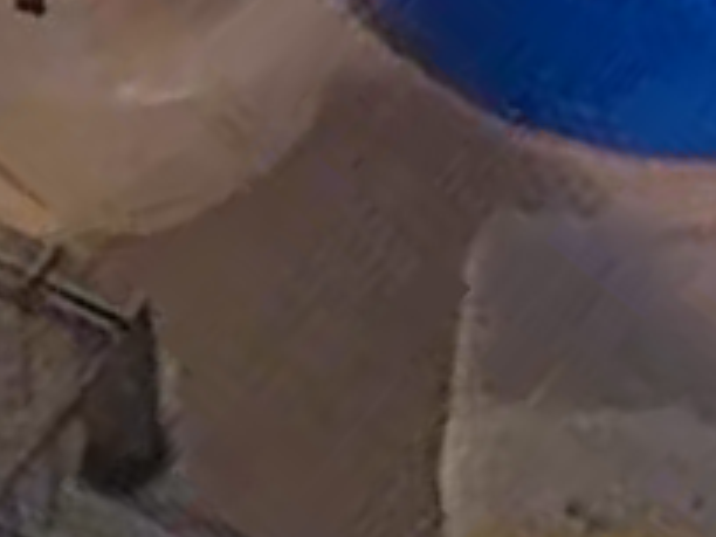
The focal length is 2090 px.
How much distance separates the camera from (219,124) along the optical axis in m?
0.711

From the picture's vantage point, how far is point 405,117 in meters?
0.875

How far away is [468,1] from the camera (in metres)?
0.825

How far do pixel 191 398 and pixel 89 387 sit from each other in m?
0.037

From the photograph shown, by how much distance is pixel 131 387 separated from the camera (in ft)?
2.350

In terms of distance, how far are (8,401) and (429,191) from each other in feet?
0.763

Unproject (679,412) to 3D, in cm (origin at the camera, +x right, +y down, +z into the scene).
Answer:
(11.3, 5.1, 73.5)

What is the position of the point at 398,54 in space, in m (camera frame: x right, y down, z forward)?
(0.017, -0.088, 0.857)

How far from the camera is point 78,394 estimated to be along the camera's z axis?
72.4 cm

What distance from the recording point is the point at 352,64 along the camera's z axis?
86.2 centimetres

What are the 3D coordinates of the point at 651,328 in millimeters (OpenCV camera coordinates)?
(108, 22, 768)

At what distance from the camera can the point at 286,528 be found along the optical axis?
2.344 ft

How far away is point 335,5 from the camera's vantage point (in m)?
0.848

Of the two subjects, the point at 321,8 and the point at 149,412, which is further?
the point at 321,8

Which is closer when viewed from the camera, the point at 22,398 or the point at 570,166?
the point at 22,398

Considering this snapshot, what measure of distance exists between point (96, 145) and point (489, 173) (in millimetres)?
209

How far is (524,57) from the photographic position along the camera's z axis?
0.836 metres

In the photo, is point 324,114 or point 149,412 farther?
point 324,114

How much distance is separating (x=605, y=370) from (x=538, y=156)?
0.143 meters

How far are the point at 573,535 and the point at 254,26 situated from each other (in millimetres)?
281

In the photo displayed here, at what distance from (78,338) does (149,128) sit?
0.248 feet
